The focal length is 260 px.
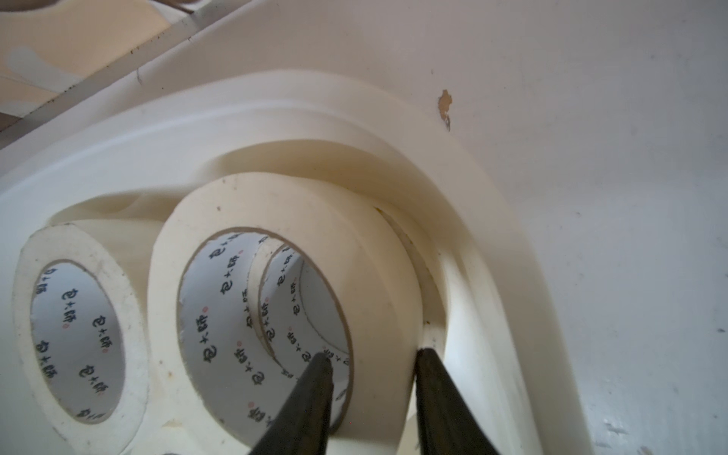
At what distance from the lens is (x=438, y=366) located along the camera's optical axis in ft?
0.272

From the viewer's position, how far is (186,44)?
199 mm

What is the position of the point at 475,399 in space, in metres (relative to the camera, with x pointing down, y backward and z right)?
(0.091, -0.141, 0.060)

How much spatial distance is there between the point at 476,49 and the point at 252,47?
149mm

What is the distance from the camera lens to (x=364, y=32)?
153 mm

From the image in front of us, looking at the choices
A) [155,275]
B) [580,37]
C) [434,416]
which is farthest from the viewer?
[580,37]

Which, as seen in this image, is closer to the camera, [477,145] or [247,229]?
[247,229]

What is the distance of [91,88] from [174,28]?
102 mm

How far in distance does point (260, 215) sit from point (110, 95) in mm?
262

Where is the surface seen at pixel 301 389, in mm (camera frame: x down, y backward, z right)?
(45, -75, -19)

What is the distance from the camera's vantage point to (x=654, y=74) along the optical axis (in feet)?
0.378

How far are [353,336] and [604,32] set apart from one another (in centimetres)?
16.9

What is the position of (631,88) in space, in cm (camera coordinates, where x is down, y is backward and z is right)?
(-5.9, -11.8, 12.3)

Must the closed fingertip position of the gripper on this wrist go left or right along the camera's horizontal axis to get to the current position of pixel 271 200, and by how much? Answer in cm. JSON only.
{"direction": "left", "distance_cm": 3.6}

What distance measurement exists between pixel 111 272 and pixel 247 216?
83mm

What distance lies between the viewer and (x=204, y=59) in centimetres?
19.3

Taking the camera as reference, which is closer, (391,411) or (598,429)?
(391,411)

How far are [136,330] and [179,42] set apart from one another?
20.3 centimetres

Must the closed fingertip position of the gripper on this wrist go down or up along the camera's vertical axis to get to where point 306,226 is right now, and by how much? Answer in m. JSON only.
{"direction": "up", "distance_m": 0.050}

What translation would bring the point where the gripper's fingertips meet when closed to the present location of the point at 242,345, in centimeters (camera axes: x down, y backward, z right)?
(0.1, -2.3, -6.2)

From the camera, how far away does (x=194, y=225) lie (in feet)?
0.308

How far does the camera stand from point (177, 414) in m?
0.103

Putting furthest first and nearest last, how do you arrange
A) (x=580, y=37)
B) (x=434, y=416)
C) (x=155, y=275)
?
(x=580, y=37) > (x=155, y=275) > (x=434, y=416)

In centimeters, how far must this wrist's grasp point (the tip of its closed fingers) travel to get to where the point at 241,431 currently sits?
5.7

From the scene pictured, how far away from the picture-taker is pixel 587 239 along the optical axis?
12.5 centimetres

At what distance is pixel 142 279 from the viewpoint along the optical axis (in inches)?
4.56

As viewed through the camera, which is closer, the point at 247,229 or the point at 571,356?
the point at 247,229
